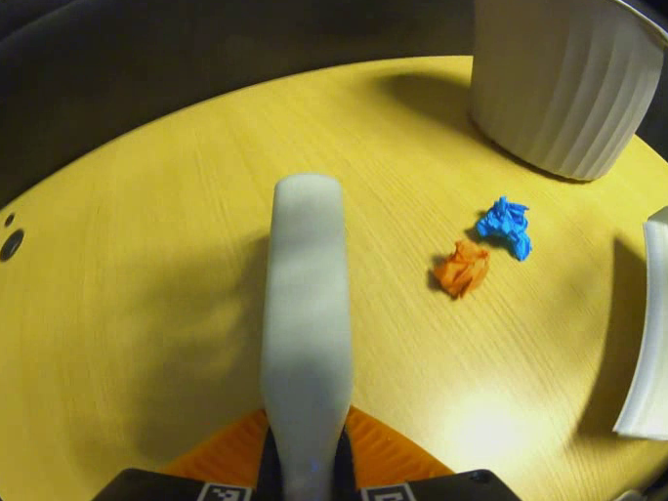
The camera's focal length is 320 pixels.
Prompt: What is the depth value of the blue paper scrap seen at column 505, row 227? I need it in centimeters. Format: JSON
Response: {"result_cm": 19.4}

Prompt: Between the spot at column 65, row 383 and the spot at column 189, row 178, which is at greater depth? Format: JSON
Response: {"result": "spot at column 189, row 178"}

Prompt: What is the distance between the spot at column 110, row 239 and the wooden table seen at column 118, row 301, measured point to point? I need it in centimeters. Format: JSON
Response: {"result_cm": 7.5}

